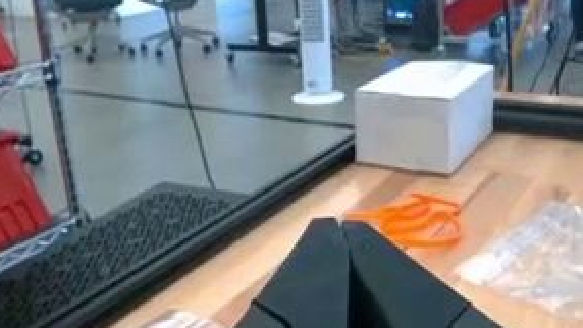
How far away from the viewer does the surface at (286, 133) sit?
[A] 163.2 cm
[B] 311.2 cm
B
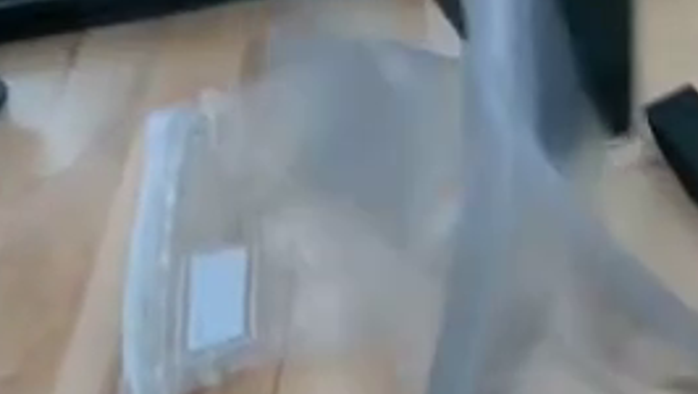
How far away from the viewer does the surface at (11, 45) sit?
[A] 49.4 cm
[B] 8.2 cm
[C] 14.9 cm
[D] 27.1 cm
A
